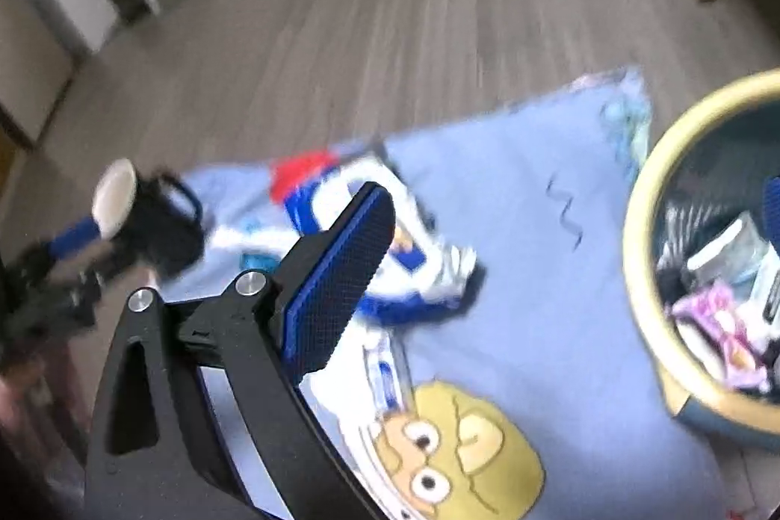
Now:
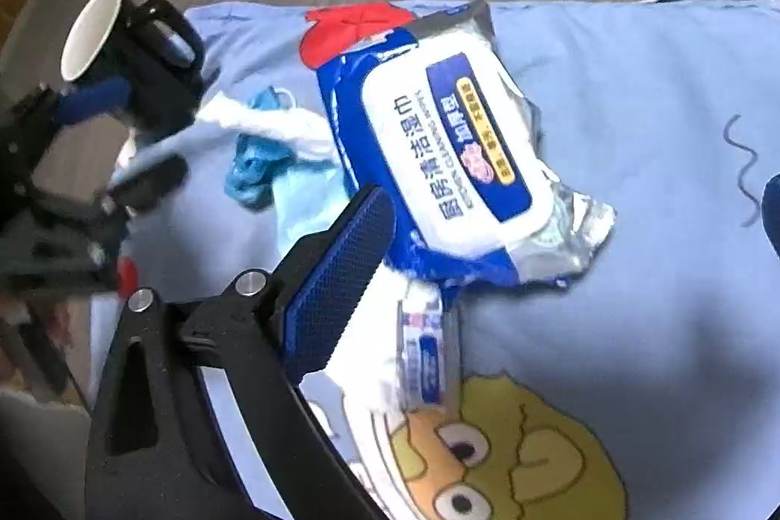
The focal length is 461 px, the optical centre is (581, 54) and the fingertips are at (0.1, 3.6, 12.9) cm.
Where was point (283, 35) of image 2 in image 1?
[256, 186]
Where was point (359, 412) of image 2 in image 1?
[351, 430]
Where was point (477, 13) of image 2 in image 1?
[375, 147]
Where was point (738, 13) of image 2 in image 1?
[561, 103]
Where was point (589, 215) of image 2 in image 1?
[461, 258]
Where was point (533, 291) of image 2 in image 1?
[444, 318]
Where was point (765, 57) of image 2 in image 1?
[578, 130]
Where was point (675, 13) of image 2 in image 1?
[509, 116]
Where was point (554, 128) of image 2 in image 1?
[443, 213]
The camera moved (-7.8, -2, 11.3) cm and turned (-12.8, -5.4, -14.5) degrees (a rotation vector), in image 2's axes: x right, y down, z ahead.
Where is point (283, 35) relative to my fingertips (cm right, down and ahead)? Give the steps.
Match in image 1: (256, 186)
Lens distortion: too large to triangulate
Estimated depth: about 27.6 cm
Right of the camera: about -21.1 cm
Down from the camera: about -1.4 cm
Offset = (right, down, depth) - fingertips = (-21.1, -1.4, 27.6) - (0.1, 3.6, 12.9) = (-21.2, -5.0, 14.7) cm
Between the fingers? no
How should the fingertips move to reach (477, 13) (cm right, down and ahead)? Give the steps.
Match in image 1: (375, 147)
Lens distortion: too large to triangulate
Estimated depth: about 23.1 cm
Right of the camera = (x - centre x) * depth / focal length = (477 - 581) * 23.1 / 461 = -5.2 cm
Down from the camera = (y - centre y) * depth / focal length = (13 - 54) * 23.1 / 461 = -2.1 cm
Offset = (right, down, depth) - fingertips = (-5.2, -2.1, 23.1) - (0.1, 3.6, 12.9) = (-5.3, -5.7, 10.2) cm
Between the fingers? no
